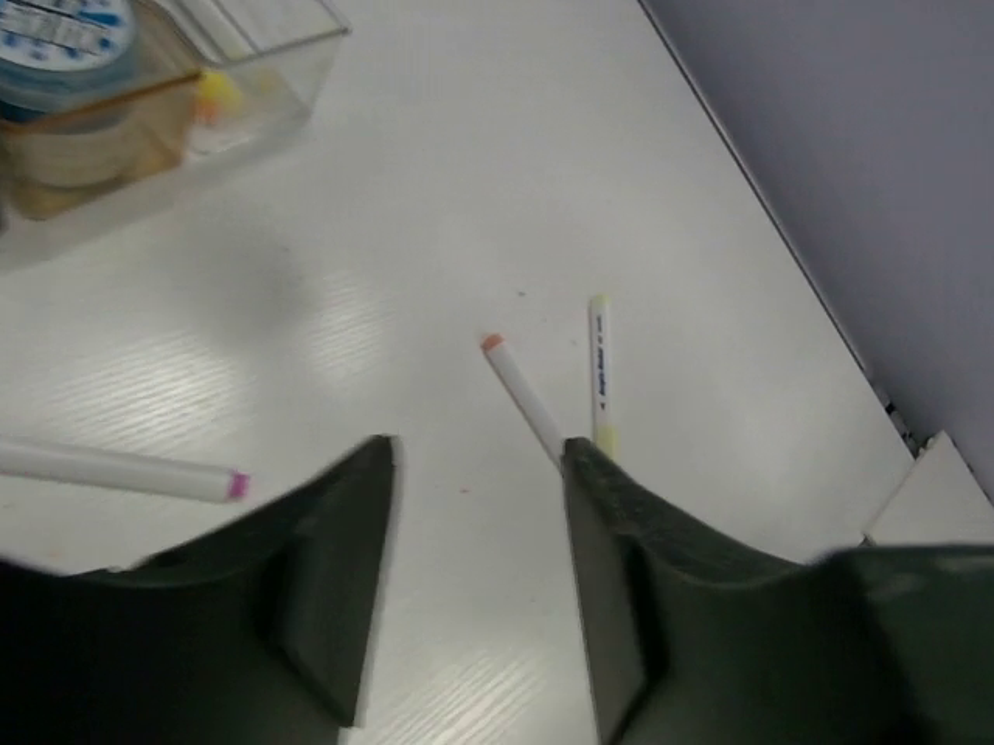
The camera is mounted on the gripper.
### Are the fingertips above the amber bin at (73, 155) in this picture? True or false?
False.

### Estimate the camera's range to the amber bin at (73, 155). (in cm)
Roughly 23.9 centimeters from the viewpoint.

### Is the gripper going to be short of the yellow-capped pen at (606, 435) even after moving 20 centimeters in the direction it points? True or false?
False

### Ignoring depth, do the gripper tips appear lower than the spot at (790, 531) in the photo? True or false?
False.

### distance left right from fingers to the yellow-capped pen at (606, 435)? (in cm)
Roughly 7.1 centimeters to the right.

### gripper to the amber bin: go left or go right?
left

